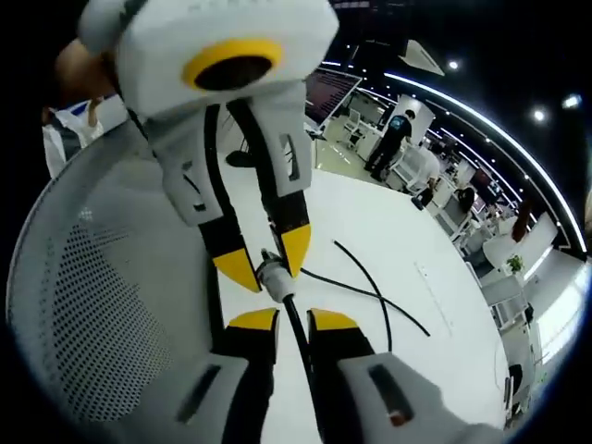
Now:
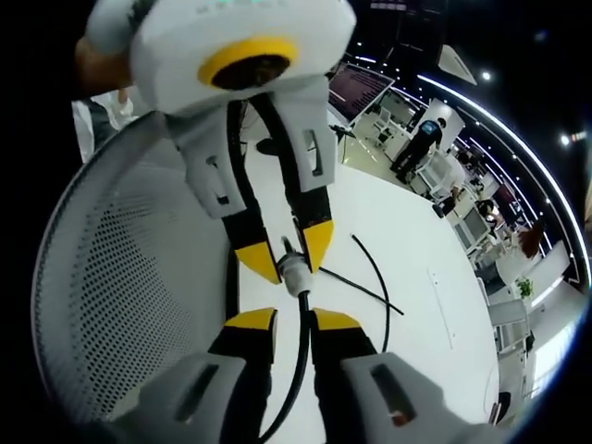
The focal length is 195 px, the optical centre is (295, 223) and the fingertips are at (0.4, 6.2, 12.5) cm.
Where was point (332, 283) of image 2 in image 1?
[315, 285]
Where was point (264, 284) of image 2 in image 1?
[244, 293]
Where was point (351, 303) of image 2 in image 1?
[340, 304]
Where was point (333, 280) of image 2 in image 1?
[316, 282]
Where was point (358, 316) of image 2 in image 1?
[350, 317]
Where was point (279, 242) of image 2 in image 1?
[257, 250]
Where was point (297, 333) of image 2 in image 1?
[292, 335]
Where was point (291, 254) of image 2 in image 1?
[269, 261]
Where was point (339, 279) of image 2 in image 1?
[323, 281]
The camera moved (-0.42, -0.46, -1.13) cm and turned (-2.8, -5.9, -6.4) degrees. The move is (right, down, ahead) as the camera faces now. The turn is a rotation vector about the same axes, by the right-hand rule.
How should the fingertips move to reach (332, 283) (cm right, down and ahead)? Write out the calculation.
In image 1: (315, 285)
Lens distortion: small
Without the rotation = (315, 285) rotated by (2.8, 5.9, 6.4) degrees = (329, 278)
Parallax in y = 278 - 283 = -5 px, too small to triangulate
Depth ≈ 35.9 cm
Right of the camera ≈ 7.1 cm
Down from the camera ≈ 11.5 cm
From the fingertips = (right, down, depth) - fingertips = (7.1, 11.5, 35.9) - (0.4, 6.2, 12.5) = (6.7, 5.3, 23.4) cm
Would the fingertips close on that exact spot? no
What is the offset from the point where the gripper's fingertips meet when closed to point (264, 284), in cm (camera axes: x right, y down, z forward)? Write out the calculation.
In image 1: (244, 293)
Lens distortion: small
Without the rotation = (244, 293) rotated by (2.8, 5.9, 6.4) degrees = (259, 276)
Parallax in y = 276 - 284 = -8 px, too small to triangulate
Depth ≈ 30.7 cm
Right of the camera ≈ -5.2 cm
Down from the camera ≈ 9.9 cm
From the fingertips = (right, down, depth) - fingertips = (-5.2, 9.9, 30.7) - (0.4, 6.2, 12.5) = (-5.6, 3.7, 18.2) cm
Would the fingertips close on that exact spot? no
